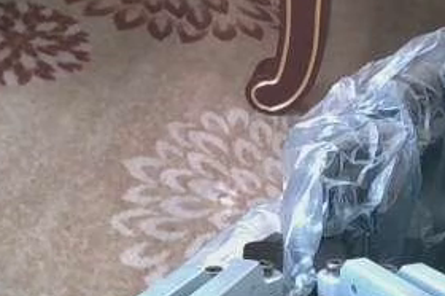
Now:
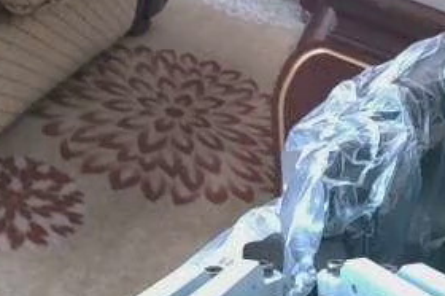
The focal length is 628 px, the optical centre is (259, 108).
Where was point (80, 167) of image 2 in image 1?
[83, 10]
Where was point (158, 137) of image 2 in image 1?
out of view
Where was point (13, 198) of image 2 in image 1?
[18, 39]
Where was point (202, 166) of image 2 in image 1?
[209, 7]
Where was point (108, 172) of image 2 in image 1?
[113, 14]
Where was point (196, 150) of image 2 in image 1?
out of view
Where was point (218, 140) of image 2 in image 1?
out of view
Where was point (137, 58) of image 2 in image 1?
out of view
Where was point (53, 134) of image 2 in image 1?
out of view
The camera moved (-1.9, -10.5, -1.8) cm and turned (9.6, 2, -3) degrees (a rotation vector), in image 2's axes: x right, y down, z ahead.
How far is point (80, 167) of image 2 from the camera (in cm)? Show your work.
Match in image 1: (83, 10)
Lens distortion: small
Without the rotation = (83, 10) rotated by (-9.6, -2, 3) degrees = (64, 106)
Shift in y = 106 - 167 = -61 px
Pixels from centre = 106 - 108 = -2 px
Depth = (focal length * move down - pixels from centre * move ahead) / shift = (628 * (-10.5) - (-2) * (-1.8)) / (-61) = (-6594 - 3.6) / (-61) = -6597.6 / (-61) = 108.2 cm
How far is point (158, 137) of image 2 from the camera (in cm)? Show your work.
Match in image 1: out of view, so can't triangulate
Estimated depth ~ 121.7 cm
